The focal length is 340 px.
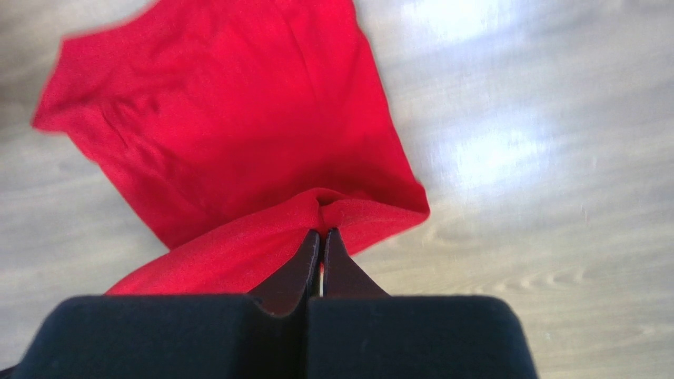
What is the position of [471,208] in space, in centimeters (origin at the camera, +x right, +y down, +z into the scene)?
(11.3, 1.4, 28.9)

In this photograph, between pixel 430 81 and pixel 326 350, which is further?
pixel 430 81

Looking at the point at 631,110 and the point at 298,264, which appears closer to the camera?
the point at 298,264

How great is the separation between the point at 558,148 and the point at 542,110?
0.03 metres

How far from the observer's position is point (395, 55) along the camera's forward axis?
0.25m

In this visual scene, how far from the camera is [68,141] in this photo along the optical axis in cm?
30.6

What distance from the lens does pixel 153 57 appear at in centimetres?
26.5

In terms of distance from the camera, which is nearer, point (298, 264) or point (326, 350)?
point (326, 350)

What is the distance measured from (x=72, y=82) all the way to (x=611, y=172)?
436mm

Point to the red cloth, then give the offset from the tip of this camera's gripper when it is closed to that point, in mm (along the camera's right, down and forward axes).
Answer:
(237, 134), offset (-78, -68, 135)

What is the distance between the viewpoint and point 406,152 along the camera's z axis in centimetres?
27.6

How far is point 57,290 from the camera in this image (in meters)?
0.38

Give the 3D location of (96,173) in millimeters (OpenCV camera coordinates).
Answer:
(-224, -17, 316)

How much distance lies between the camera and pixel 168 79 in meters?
0.27

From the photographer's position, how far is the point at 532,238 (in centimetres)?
29.4

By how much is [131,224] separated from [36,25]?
0.18m

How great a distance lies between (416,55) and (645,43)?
15.1cm

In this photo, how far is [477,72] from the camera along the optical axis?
0.25m
